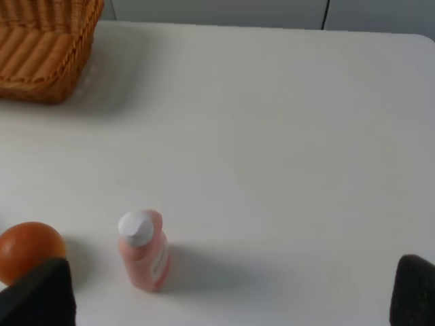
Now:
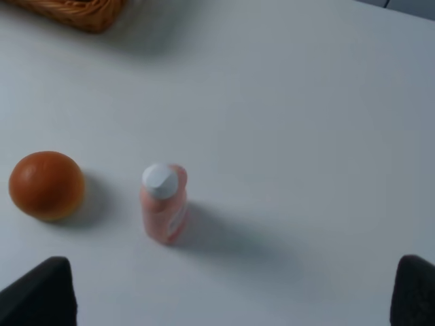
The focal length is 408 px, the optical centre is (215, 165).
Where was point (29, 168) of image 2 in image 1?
[8, 241]
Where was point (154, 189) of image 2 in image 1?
[131, 237]
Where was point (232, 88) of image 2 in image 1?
[194, 131]
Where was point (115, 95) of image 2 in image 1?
[84, 157]
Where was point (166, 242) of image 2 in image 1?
[153, 289]
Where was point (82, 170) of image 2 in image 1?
[61, 234]
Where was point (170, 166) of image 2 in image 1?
[143, 212]
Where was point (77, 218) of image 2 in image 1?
hidden
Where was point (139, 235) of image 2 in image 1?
[127, 287]
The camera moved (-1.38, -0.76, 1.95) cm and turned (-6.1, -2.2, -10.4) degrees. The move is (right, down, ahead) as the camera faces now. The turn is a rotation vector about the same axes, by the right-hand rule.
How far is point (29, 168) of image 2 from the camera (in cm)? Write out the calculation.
Match in image 1: (8, 241)
Lens distortion: small
Corrected for the turn = (8, 241) rotated by (6.1, 2.2, 10.4) degrees = (23, 160)
Parallax in y = 160 - 168 = -8 px, too small to triangulate
Estimated depth ≈ 36.3 cm
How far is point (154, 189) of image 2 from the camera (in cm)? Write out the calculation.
Match in image 1: (131, 237)
Lens distortion: small
Corrected for the turn = (131, 237) rotated by (6.1, 2.2, 10.4) degrees = (140, 178)
Parallax in x = 140 - 154 = -14 px
Pixels from centre = 140 - 215 = -75 px
Depth = (focal length · move right - pixels from centre · move ahead) / parallax = (408 · (-1.38) - (-75) · 1.95) / (-14) = (-563.04 - (-146.25)) / (-14) = -416.79 / (-14) = 29.8 cm
